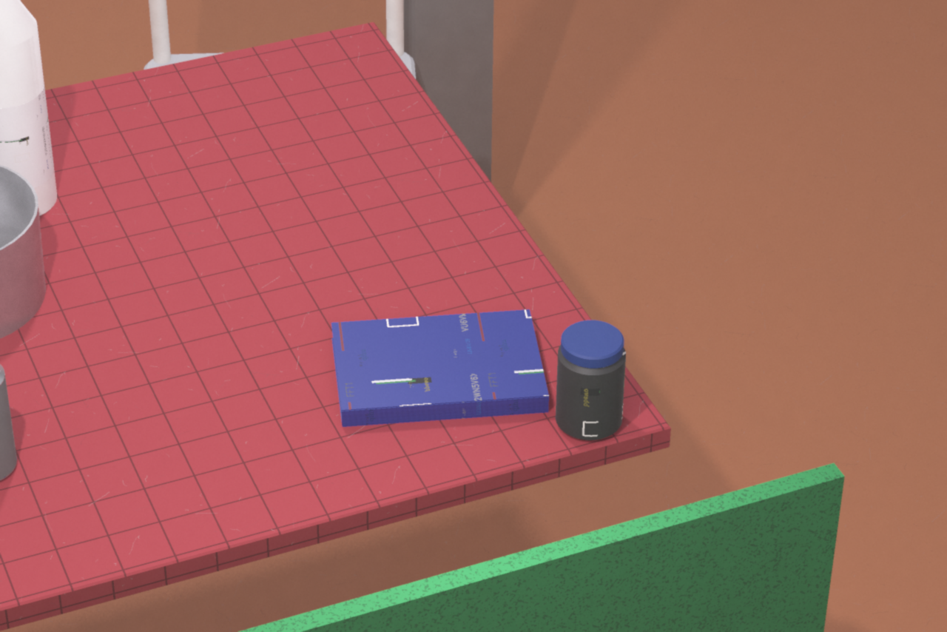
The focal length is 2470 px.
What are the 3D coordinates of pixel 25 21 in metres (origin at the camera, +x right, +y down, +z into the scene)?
(-0.495, -0.326, 2.733)

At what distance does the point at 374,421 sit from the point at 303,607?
117.0cm

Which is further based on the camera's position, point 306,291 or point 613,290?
point 613,290

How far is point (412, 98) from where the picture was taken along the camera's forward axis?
3.07 meters

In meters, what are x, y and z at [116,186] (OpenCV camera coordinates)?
(-0.421, -0.153, 2.915)

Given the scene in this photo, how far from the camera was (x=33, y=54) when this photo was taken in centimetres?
275.2

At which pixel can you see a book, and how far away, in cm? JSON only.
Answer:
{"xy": [438, 368], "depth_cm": 261.7}

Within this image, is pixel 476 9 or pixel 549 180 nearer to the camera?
pixel 476 9

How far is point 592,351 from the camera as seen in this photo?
8.198 feet

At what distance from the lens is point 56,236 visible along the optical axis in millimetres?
2835

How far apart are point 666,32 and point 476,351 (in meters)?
2.45

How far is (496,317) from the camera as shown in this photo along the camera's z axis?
2.69 meters

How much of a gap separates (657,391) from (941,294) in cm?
57.8

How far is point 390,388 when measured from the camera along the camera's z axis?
259.0cm

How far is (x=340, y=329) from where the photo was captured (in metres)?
2.67

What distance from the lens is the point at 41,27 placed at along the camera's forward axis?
4980 mm

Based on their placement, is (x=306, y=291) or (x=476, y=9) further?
(x=476, y=9)

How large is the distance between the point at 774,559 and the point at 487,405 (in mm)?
425
